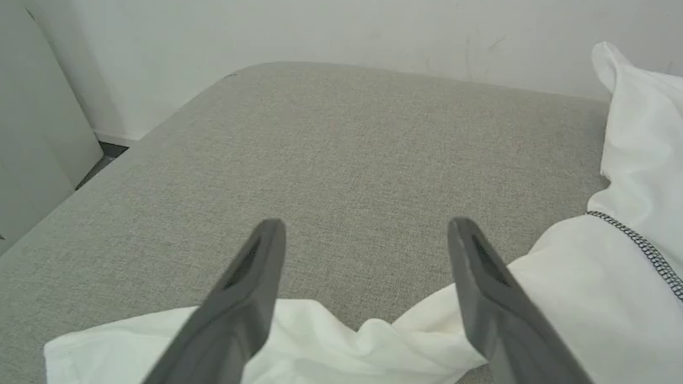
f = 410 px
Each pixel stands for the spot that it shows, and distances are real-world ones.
- pixel (x=92, y=85) distance from pixel (x=146, y=248): 0.78 metres
- pixel (x=170, y=8) to pixel (x=424, y=375) dist: 0.73 metres
- farther of pixel (x=146, y=248) and pixel (x=680, y=241): Pixel (x=146, y=248)
- closer to viewer pixel (x=424, y=375) vs pixel (x=92, y=85): Pixel (x=424, y=375)
- pixel (x=582, y=297) camera depth: 0.19 metres
